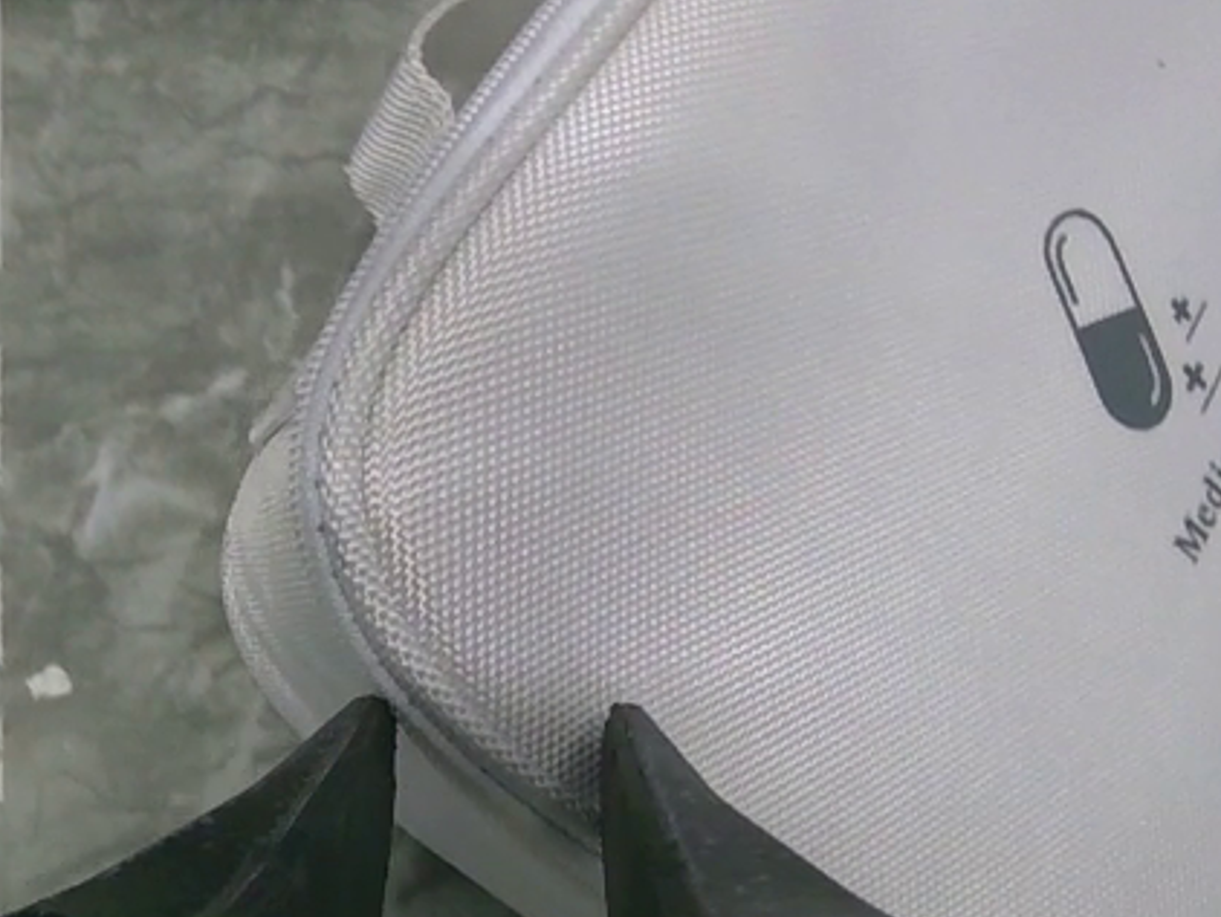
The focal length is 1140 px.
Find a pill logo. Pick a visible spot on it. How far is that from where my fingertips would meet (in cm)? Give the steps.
Where the fingertips would meet: at (497, 726), depth: about 14.9 cm
Pill logo: at (1109, 322), depth: about 20.3 cm
Ahead = object depth - fingertip depth = 20.3 - 14.9 = 5.4 cm
Right of the fingertips: about 10.8 cm
Down from the fingertips: about -6.6 cm
Distance = sqrt(ahead^2 + right^2 + down^2) = sqrt(5.4^2 + 10.8^2 + (-6.6)^2) = 13.8 cm
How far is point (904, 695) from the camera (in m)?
0.17
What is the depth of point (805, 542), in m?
0.17
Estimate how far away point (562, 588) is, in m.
0.15
